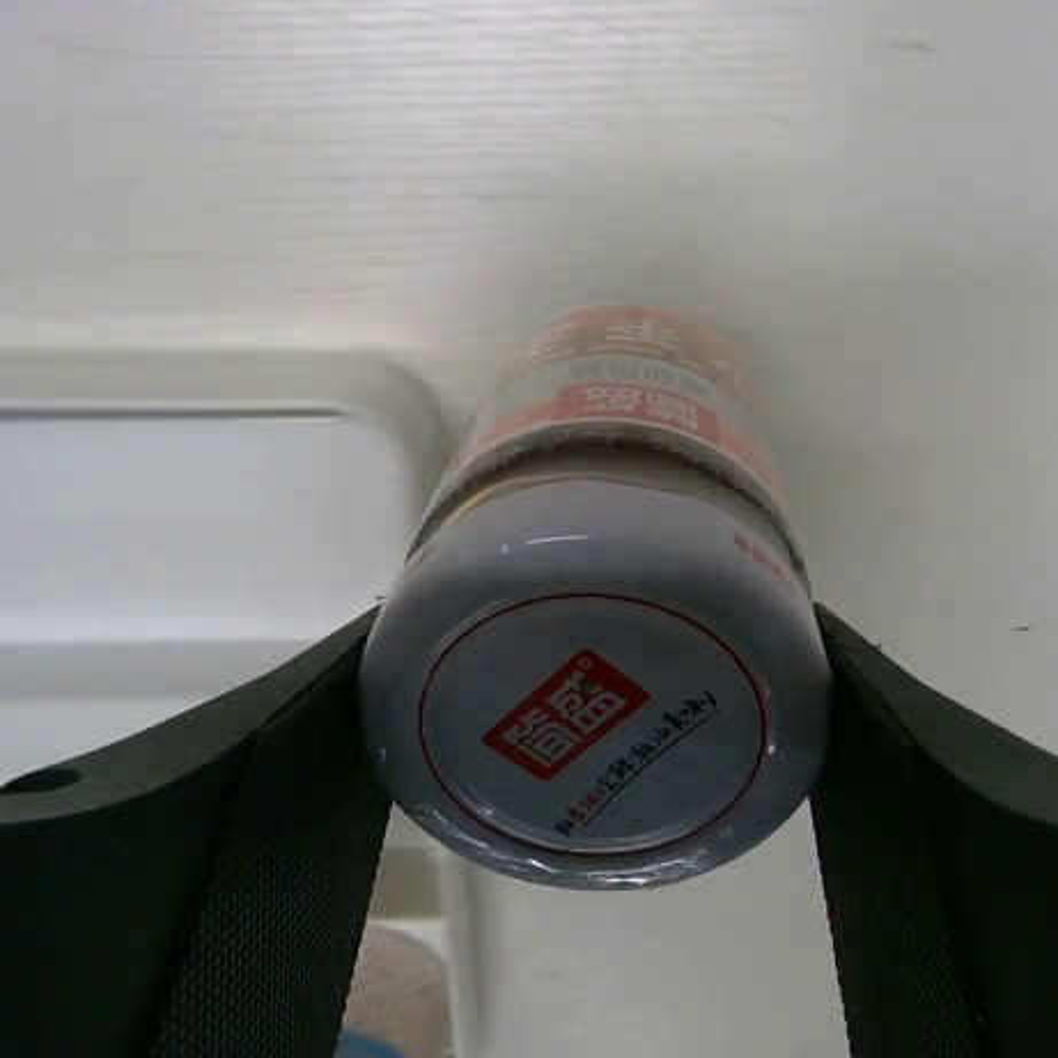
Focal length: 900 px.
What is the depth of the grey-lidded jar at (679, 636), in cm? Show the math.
Actual size ≈ 5.7 cm
Edge pixels: (426, 520), (826, 704)
Size in the image = √((826 − 426)² + (704 − 520)²) = 440 px
Distance = focal length × actual size ÷ size in the image = 900 × 5.7 ÷ 440 = 11.7 cm
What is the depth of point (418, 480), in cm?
25.4
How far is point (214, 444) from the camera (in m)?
0.248
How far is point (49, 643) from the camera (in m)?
0.268
